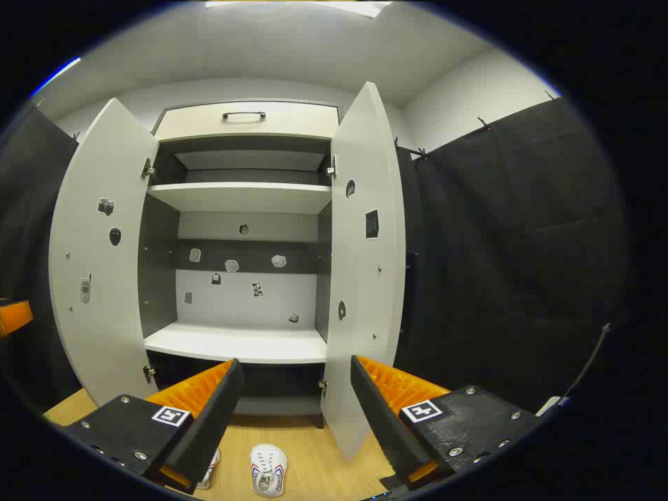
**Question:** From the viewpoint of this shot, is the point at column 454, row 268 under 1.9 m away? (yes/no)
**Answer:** yes

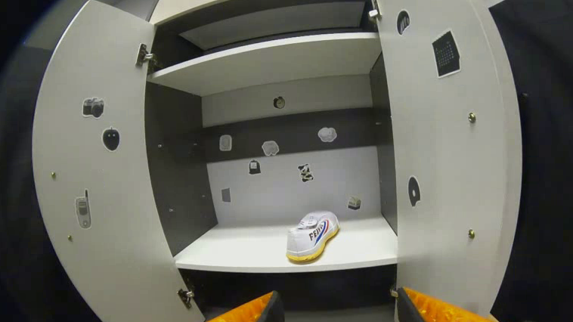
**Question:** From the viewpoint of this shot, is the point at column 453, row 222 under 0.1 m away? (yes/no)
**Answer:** no

